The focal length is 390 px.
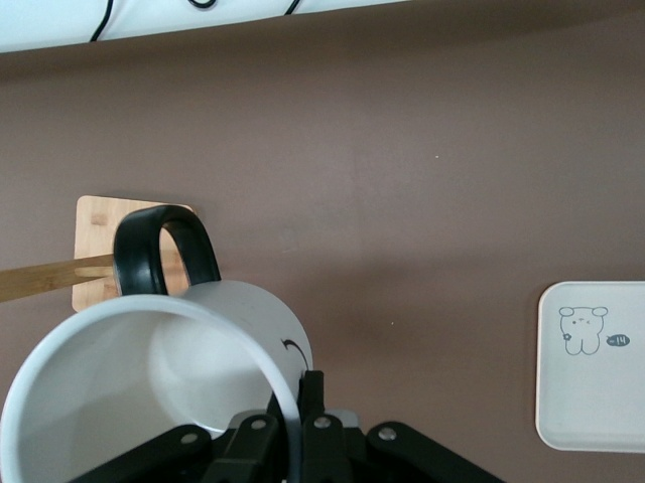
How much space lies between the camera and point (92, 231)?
51.7 centimetres

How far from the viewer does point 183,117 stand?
0.51 meters

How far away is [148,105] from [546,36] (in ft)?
1.67

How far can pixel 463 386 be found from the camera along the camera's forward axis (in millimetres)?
508

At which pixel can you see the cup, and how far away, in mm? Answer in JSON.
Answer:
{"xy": [152, 383], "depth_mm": 183}

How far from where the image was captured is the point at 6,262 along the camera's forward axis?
21.11 inches

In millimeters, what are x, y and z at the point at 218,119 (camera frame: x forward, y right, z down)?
(506, -140, -165)

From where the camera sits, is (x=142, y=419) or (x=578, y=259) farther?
(x=578, y=259)

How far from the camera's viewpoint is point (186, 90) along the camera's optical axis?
506 mm

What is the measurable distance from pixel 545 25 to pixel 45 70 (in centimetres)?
64.5

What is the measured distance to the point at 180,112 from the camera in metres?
0.51

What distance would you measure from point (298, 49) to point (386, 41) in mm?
111

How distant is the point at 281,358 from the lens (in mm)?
135

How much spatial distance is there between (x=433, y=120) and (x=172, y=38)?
13.90 inches

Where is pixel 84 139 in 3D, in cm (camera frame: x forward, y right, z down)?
(51.9, -32.3, -14.3)

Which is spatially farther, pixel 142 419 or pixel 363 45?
pixel 363 45

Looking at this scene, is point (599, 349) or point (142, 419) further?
point (599, 349)

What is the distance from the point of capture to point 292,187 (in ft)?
1.66
